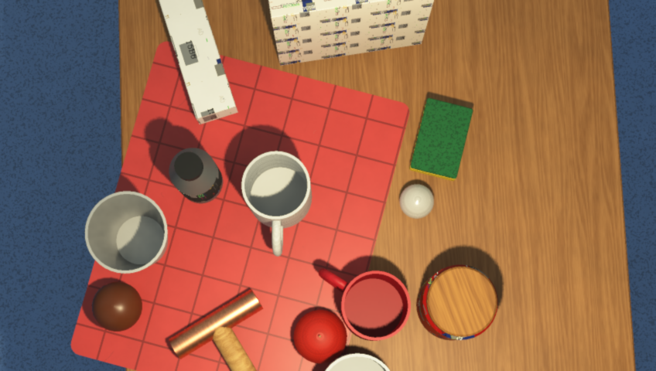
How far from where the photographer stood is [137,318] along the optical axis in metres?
1.39

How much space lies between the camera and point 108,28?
2372 mm

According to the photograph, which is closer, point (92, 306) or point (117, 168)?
point (92, 306)

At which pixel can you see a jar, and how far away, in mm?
(457, 303), 1295 mm

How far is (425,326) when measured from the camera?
4.585 ft

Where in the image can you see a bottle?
(196, 175)

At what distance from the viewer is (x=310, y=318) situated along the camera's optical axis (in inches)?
54.19

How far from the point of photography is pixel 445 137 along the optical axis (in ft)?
4.68

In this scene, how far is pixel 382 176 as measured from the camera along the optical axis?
144.4cm

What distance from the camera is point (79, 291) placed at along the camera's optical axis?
90.82 inches

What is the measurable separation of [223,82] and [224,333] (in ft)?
0.95

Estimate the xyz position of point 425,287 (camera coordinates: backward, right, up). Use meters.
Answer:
(-1.317, 0.105, -0.110)

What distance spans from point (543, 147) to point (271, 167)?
321 millimetres

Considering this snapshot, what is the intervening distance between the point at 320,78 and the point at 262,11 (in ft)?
0.35

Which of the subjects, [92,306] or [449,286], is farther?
[92,306]

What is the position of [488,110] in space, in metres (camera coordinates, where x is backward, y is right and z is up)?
(-1.455, 0.190, 0.089)

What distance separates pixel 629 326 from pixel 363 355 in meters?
0.33

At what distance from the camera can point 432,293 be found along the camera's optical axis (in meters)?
1.30

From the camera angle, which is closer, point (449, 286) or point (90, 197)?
point (449, 286)
